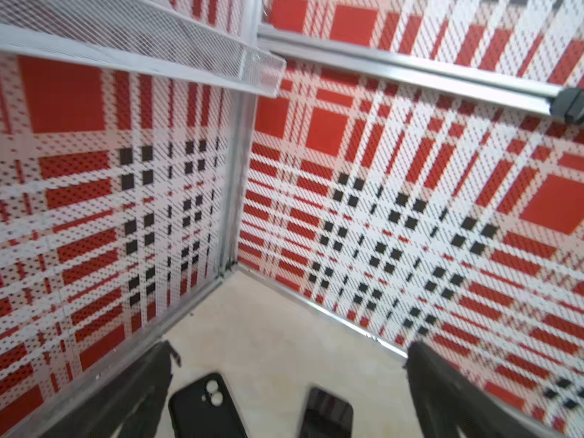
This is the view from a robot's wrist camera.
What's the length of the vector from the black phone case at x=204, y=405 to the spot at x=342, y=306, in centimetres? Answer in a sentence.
From the black phone case at x=204, y=405 to the spot at x=342, y=306 it is 33.9cm.
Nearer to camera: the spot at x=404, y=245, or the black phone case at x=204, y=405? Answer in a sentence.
Of the spot at x=404, y=245 and the black phone case at x=204, y=405, nearest the camera position is the black phone case at x=204, y=405.
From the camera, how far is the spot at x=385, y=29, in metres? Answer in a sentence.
Measured from the camera, the spot at x=385, y=29 is 0.361m away.
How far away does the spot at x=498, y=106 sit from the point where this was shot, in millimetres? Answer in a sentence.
The range from the camera to the spot at x=498, y=106 is 342mm.
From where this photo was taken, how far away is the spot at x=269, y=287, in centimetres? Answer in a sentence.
The spot at x=269, y=287 has a depth from the camera of 56.5cm.
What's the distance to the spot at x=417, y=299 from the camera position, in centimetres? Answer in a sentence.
In camera coordinates, the spot at x=417, y=299 has a depth of 49.9cm.
